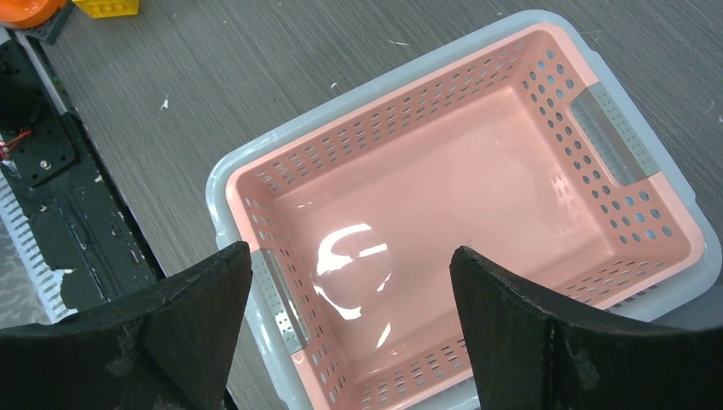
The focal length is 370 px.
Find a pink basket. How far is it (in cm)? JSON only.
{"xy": [443, 196], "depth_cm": 36.8}
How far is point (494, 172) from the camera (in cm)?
36.6
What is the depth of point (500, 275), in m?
0.11
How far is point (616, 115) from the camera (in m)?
0.27
